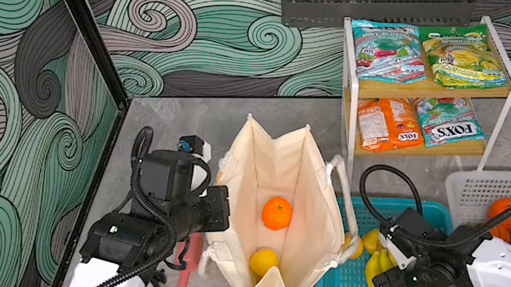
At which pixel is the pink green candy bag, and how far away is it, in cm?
(392, 52), 79.6 cm
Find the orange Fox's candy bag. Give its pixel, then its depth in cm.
(386, 124), 93.5 cm
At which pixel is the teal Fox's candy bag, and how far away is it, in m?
(436, 113), 0.947 m
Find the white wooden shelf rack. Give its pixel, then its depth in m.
(408, 90), 0.789 m
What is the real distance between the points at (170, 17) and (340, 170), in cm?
58.7
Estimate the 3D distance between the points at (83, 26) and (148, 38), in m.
0.15
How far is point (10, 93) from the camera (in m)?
0.83
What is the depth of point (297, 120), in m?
1.19
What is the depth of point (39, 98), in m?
0.91
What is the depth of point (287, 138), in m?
0.77
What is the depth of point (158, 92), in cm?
126.5
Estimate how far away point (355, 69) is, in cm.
78.5
